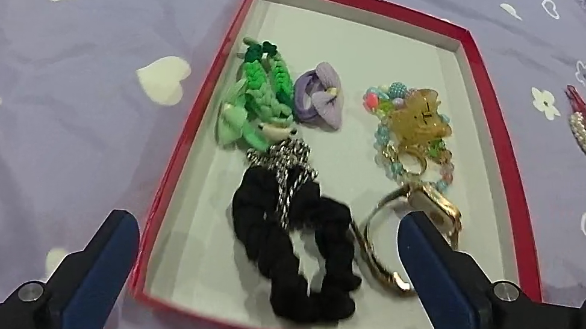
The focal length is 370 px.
Q: to bring the red clip to the black scrunchie, closer to camera or farther from camera?
A: Closer
Q: is the purple bow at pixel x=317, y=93 down or up from the black scrunchie in the frame
A: Up
Q: Looking through the camera, how would the red clip at pixel x=578, y=104 have to move, left/right, up/down and forward/back, to end up at the purple bow at pixel x=317, y=93?
A: Left: 32.0 cm, up: 0.1 cm, back: 7.1 cm
Q: Keeping the black scrunchie where it is, which way must the red clip be moved to reach it, right or left?
A: Left
Q: Does the purple bow span less than 2 cm in width?
A: No
